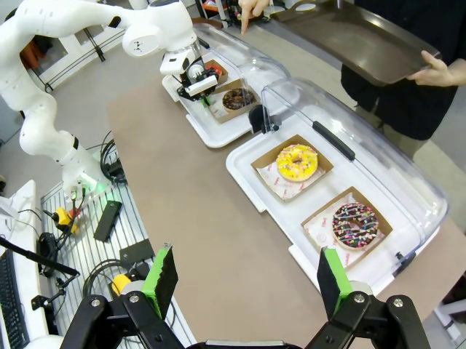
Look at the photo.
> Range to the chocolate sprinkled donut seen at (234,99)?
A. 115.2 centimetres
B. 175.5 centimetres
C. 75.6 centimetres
C.
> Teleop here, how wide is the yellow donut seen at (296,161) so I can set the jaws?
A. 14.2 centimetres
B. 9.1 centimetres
B.
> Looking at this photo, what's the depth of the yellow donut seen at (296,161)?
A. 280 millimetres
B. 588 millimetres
B.
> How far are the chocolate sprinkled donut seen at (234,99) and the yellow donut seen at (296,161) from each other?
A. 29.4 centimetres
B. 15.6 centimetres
A.
